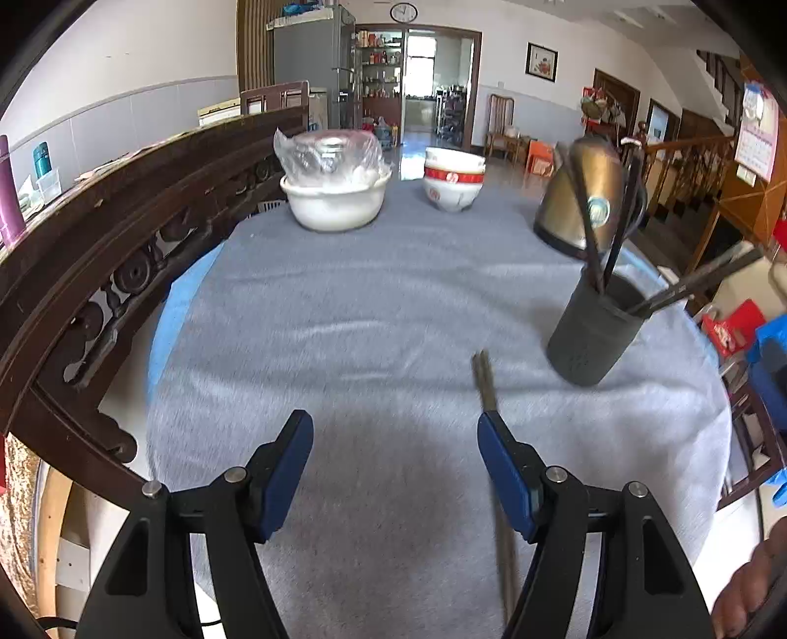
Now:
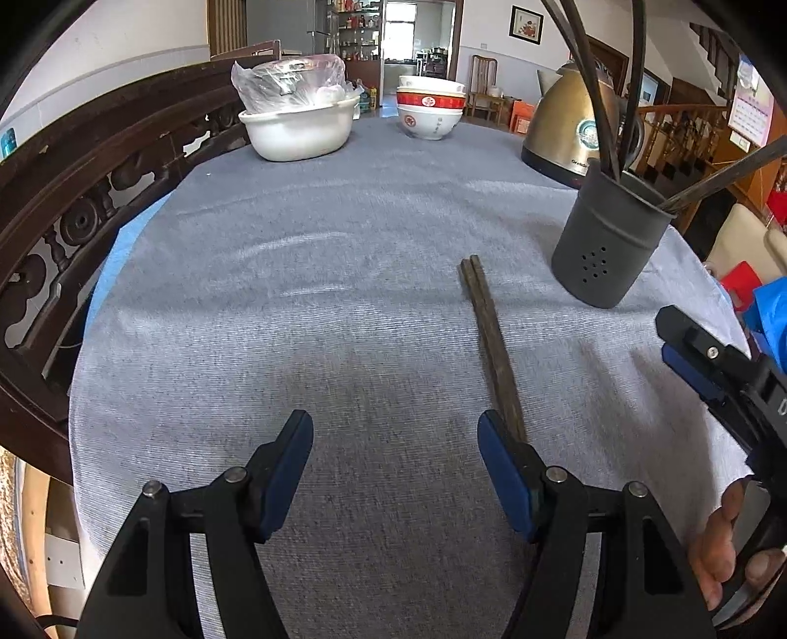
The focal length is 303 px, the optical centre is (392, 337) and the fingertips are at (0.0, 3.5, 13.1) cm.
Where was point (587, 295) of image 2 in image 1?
[573, 378]
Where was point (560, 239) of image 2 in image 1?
[556, 328]
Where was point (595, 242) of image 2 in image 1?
[579, 341]
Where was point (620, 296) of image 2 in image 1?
[600, 377]
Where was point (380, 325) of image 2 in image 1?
[413, 408]
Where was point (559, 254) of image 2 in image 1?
[554, 343]
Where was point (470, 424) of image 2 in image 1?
[474, 478]
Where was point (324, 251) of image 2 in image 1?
[367, 340]
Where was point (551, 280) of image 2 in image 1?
[544, 365]
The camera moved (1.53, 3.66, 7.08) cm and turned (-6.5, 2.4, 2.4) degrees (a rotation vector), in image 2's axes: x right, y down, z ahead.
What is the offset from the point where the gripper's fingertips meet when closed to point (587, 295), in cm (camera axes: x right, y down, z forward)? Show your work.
Match in image 1: (573, 378)
Lens distortion: too large to triangulate
Depth by eye: about 20.1 cm
Right of the camera: about 15.3 cm
Down from the camera: about -3.3 cm
From the fingertips = (right, down, depth) - fingertips = (15.3, -3.3, 20.1) - (0.0, 3.5, 13.1) = (15.3, -6.8, 7.0) cm
Between the fingers? no
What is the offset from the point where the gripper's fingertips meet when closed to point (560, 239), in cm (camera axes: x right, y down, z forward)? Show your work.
Match in image 1: (556, 328)
Lens distortion: too large to triangulate
Depth by eye: about 21.3 cm
Right of the camera: about 13.9 cm
Down from the camera: about -8.1 cm
From the fingertips = (right, down, depth) - fingertips = (13.9, -8.1, 21.3) - (0.0, 3.5, 13.1) = (13.9, -11.6, 8.2) cm
Between the fingers? no
